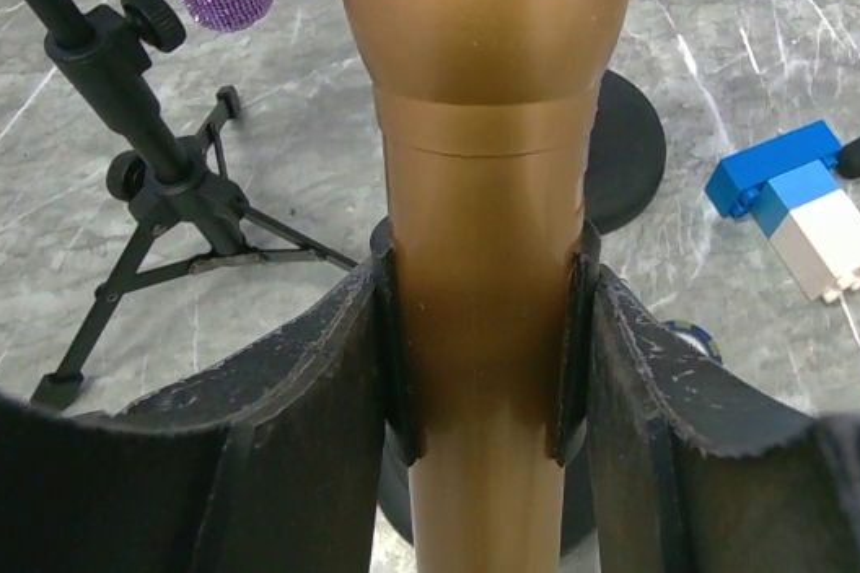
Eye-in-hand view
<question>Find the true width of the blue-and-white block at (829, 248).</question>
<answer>approximately 43 mm</answer>
